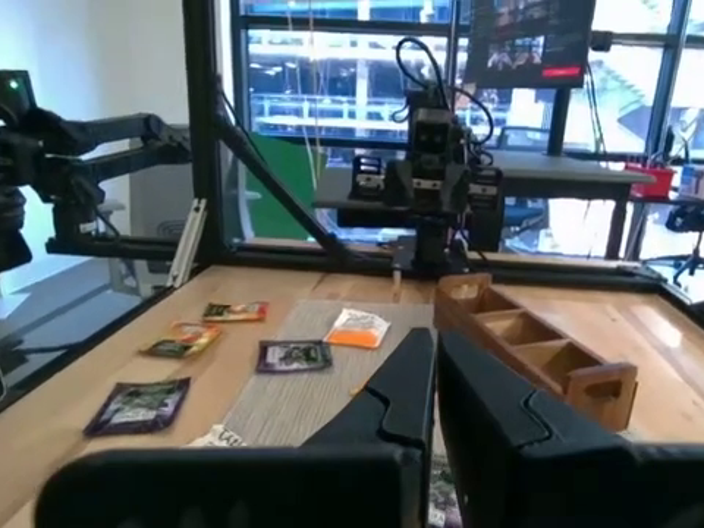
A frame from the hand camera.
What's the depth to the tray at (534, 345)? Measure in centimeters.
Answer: Approximately 43 centimeters.
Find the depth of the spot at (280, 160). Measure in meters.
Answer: It's 2.96 meters away.
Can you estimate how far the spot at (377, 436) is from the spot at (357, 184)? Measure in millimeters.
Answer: About 551 millimeters, straight-line.
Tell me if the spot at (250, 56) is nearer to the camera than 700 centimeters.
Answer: yes
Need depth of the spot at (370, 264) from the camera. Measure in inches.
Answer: Approximately 30 inches.
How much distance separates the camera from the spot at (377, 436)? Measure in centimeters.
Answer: 6 centimeters.
